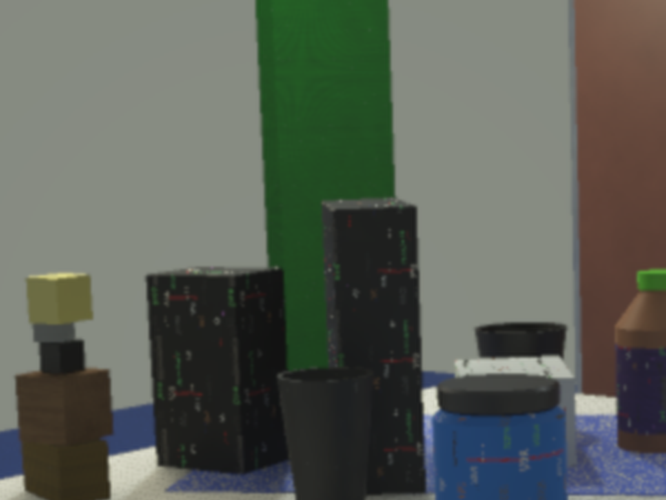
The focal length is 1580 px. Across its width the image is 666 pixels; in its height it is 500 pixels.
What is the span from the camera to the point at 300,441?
104.6cm

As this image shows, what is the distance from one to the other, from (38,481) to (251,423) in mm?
170

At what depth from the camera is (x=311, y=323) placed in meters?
2.979

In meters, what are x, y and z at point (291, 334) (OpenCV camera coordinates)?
(-0.077, 0.158, 2.942)

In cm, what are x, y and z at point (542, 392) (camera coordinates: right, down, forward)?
(12.2, 8.3, 91.7)

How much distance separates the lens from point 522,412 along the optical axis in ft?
2.990

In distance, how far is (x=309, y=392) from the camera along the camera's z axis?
1036 mm

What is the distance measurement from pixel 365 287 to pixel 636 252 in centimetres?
71.4

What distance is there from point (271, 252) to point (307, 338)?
6.99 inches

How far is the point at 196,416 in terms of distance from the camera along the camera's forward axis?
1.231 m

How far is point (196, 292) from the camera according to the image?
122.1cm

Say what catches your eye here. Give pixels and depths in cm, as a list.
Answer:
- box (218, 367): 121.5 cm
- block (65, 407): 113.2 cm

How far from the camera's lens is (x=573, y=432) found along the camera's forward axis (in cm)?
119.1

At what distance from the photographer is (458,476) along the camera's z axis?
3.018ft
